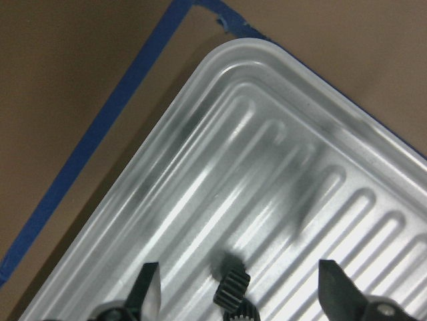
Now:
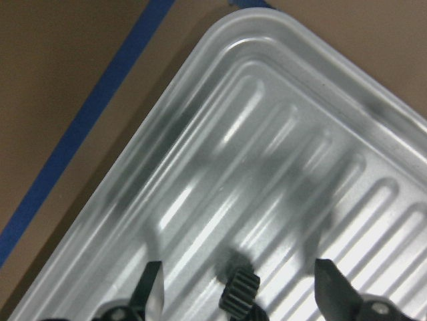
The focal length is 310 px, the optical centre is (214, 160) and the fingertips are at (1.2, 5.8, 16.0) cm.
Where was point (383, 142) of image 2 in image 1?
[362, 156]
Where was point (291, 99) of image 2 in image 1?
[279, 117]
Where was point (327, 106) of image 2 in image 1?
[312, 124]
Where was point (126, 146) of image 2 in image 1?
[134, 155]
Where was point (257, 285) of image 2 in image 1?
[247, 282]
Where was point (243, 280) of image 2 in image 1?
[235, 278]
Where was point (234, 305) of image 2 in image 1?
[227, 300]
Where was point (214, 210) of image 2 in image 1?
[210, 214]
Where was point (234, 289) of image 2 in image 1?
[227, 286]
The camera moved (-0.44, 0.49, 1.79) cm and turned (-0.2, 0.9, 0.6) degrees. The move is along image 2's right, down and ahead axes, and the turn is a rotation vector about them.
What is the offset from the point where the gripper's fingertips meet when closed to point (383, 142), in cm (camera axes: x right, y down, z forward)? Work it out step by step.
Match in image 1: (362, 156)
Lens distortion: small
With the camera's turn undone = (362, 156) rotated by (0.2, -0.9, -0.6) degrees = (356, 153)
Disparity in x = 356 - 383 = -27 px
Pixels from centre = 356 - 214 = 142 px
Depth = (focal length × move right - pixels from centre × move ahead) / disparity = (310 × (-0.44) - 142 × 1.79) / (-27) = (-136.4 - 254.18) / (-27) = -390.58 / (-27) = 14.5 cm
Right of the camera = (x - centre x) × depth / focal length = (383 - 214) × 14.5 / 310 = 7.9 cm
Down from the camera = (y - centre y) × depth / focal length = (142 - 160) × 14.5 / 310 = -0.8 cm
Offset = (right, down, depth) - fingertips = (7.9, -0.8, 14.5) - (1.2, 5.8, 16.0) = (6.7, -6.6, -1.5) cm
Would closing now pinch that exact spot? no
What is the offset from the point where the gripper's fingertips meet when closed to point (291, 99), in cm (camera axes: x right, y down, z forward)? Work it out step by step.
Match in image 1: (279, 117)
Lens distortion: small
With the camera's turn undone = (279, 117) rotated by (0.2, -0.9, -0.6) degrees = (274, 115)
Disparity in x = 274 - 291 = -17 px
Pixels from centre = 274 - 214 = 60 px
Depth = (focal length × move right - pixels from centre × move ahead) / disparity = (310 × (-0.44) - 60 × 1.79) / (-17) = (-136.4 - 107.4) / (-17) = -243.8 / (-17) = 14.3 cm
Right of the camera = (x - centre x) × depth / focal length = (291 - 214) × 14.3 / 310 = 3.6 cm
Down from the camera = (y - centre y) × depth / focal length = (99 - 160) × 14.3 / 310 = -2.8 cm
Offset = (right, down, depth) - fingertips = (3.6, -2.8, 14.3) - (1.2, 5.8, 16.0) = (2.4, -8.6, -1.7) cm
Would closing now pinch that exact spot? no
